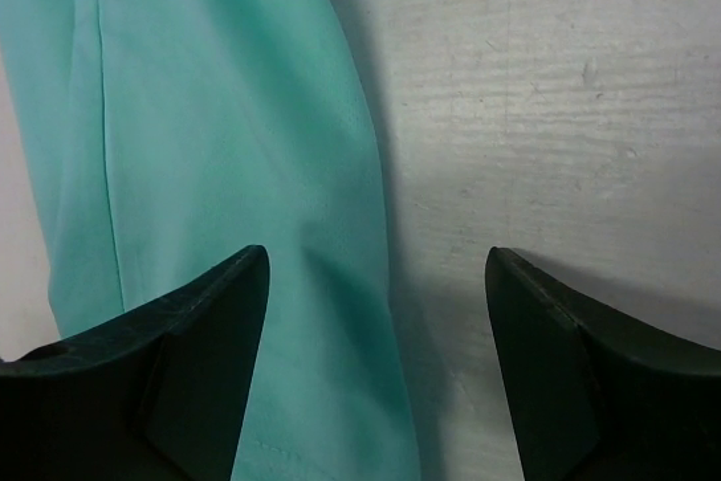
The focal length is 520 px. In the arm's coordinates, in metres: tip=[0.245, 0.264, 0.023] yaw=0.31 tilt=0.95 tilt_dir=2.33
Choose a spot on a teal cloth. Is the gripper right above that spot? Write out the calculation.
Teal cloth: at (187, 93)
Spot straight below the gripper: (392, 244)
Gap right in the picture ≈ -0.079 m
Gap up in the picture ≈ 0.049 m
Picture right, in the arm's axes = (cos(yaw), sin(yaw)) = (cos(0.31), sin(0.31)) = (0.952, 0.305)
Picture up, in the arm's axes = (-sin(yaw), cos(yaw)) = (-0.305, 0.952)
Move = gap right × picture right + gap up × picture up = -0.079 × (0.952, 0.305) + 0.049 × (-0.305, 0.952) = (-0.090, 0.023) m
Target = tip + move = (0.245, 0.264) + (-0.090, 0.023) = (0.155, 0.287) m
Length of the move = √((-0.090)² + 0.023²) = 0.093 m
Lined up (within 0.02 m)? 0.093 ≥ 0.02, so no
